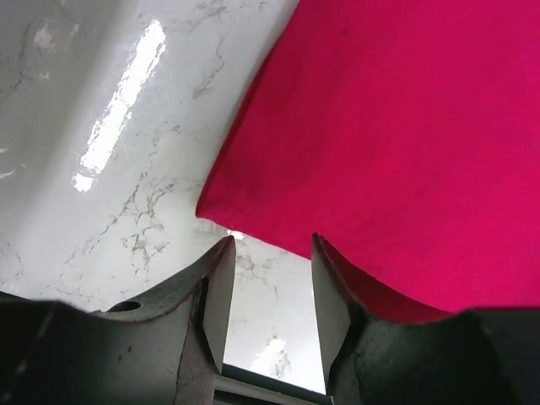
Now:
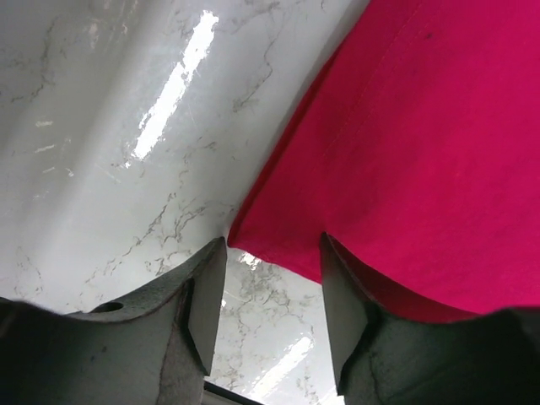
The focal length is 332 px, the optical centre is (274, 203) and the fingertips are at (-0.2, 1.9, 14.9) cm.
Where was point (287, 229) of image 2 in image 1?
[246, 199]
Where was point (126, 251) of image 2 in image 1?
[104, 230]
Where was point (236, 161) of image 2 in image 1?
[198, 141]
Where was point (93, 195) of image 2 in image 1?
[70, 180]
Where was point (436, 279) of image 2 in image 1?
[373, 235]
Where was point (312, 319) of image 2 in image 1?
[275, 280]
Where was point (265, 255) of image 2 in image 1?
[229, 223]
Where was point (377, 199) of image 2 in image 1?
[318, 168]
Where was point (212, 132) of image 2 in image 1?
[176, 117]
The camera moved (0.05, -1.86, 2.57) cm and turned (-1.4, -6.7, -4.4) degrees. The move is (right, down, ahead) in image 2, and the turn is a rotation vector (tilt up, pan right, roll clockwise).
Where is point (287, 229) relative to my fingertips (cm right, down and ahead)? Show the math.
In image 1: (246, 199)
Lens distortion: small
With the camera's turn undone = (246, 199) rotated by (1.4, 6.7, 4.4) degrees = (286, 190)
Disparity in y = 190 - 229 = -39 px
Pixels from centre = 190 - 203 = -13 px
Depth = (focal length * move down - pixels from centre * move ahead) / disparity = (332 * (-1.86) - (-13) * 2.57) / (-39) = (-617.52 - (-33.41)) / (-39) = -584.11 / (-39) = 15.0 cm
Right of the camera = (x - centre x) * depth / focal length = (287 - 274) * 15.0 / 332 = 0.6 cm
Down from the camera = (y - centre y) * depth / focal length = (229 - 203) * 15.0 / 332 = 1.2 cm
Offset = (right, down, depth) - fingertips = (0.6, 1.2, 15.0) - (-0.2, 1.9, 14.9) = (0.8, -0.7, 0.1) cm
Between the fingers? maybe
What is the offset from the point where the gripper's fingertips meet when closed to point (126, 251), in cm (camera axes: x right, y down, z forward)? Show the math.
In image 1: (104, 230)
Lens distortion: small
With the camera's turn undone = (104, 230) rotated by (1.4, 6.7, 4.4) degrees = (149, 210)
Disparity in y = 210 - 251 = -41 px
Pixels from centre = 210 - 203 = 7 px
Depth = (focal length * move down - pixels from centre * move ahead) / disparity = (332 * (-1.86) - 7 * 2.57) / (-41) = (-617.52 - 17.99) / (-41) = -635.51 / (-41) = 15.5 cm
Right of the camera = (x - centre x) * depth / focal length = (126 - 274) * 15.5 / 332 = -6.9 cm
Down from the camera = (y - centre y) * depth / focal length = (251 - 203) * 15.5 / 332 = 2.2 cm
Offset = (right, down, depth) - fingertips = (-6.9, 2.2, 15.5) - (-0.2, 1.9, 14.9) = (-6.7, 0.3, 0.6) cm
Between the fingers? no
